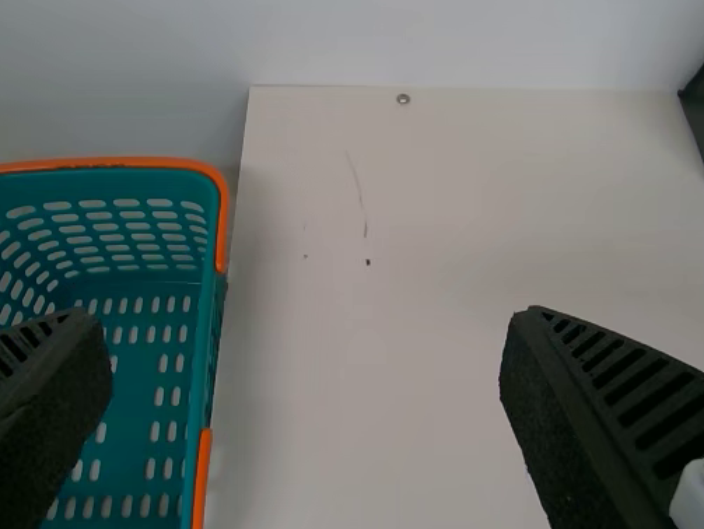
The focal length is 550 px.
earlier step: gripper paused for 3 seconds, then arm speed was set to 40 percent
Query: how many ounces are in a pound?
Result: there are 16 ounces in a pound.
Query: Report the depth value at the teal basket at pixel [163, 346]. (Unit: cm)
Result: 59.1 centimeters
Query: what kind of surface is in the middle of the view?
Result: it's a flat, off-white board or tabletop with a few scuffs and specks.
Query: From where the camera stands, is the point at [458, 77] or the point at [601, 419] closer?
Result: the point at [601, 419]
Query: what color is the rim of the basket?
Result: orange
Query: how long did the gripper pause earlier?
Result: it paused for 3 seconds.
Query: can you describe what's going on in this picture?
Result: a plastic basket with rows of slots sits on the left, next to a mostly bare pale surface with a few small marks on it. two dark gripper fingers come in from the lower left and lower right. nothing is being held between them.
